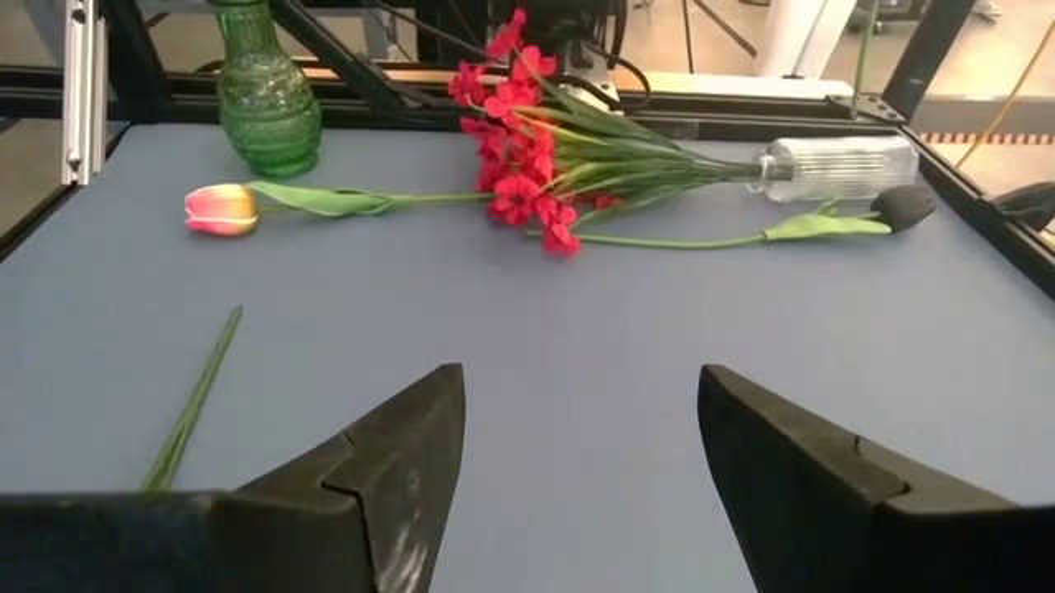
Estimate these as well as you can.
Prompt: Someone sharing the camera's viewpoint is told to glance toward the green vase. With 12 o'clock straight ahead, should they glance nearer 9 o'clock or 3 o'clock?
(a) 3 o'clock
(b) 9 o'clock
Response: b

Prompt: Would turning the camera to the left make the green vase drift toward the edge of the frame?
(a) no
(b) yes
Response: a

